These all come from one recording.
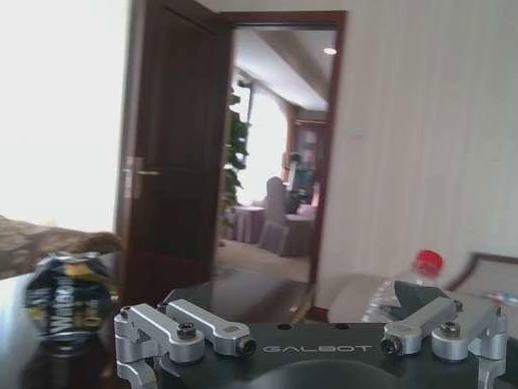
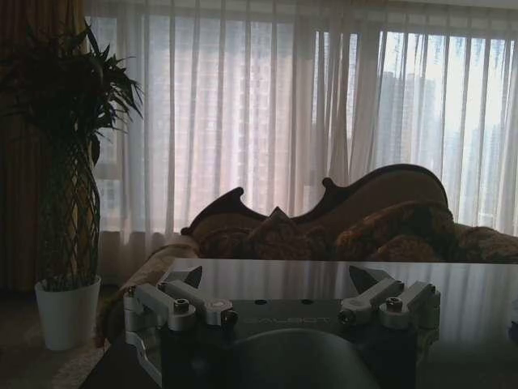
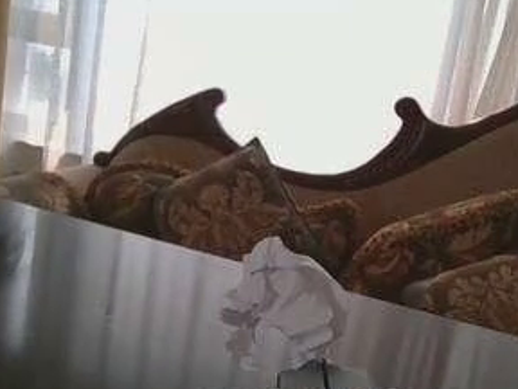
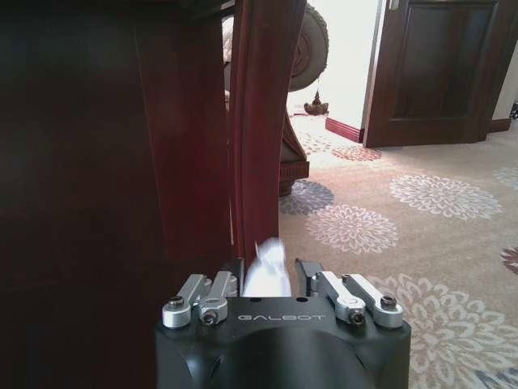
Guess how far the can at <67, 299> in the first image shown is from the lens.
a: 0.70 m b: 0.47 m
b
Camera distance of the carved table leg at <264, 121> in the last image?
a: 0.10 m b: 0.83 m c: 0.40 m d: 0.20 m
c
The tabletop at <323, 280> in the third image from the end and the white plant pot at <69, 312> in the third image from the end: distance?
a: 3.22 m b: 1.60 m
b
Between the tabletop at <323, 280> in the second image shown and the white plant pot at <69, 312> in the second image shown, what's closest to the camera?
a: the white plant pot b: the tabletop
b
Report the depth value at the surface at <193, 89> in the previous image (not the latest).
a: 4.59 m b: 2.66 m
b
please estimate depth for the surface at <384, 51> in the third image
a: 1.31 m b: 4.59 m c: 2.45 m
c
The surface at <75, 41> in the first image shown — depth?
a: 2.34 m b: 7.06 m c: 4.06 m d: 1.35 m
a
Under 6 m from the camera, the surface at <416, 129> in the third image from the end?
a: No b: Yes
b
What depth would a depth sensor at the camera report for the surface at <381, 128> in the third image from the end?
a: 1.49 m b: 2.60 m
b
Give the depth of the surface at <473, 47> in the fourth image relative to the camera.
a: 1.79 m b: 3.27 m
a
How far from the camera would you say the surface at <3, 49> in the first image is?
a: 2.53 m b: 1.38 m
a
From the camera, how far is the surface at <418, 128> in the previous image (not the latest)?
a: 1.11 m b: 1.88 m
b
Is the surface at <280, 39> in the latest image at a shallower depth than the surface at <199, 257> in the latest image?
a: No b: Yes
b
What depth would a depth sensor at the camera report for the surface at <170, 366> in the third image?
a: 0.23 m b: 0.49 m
b
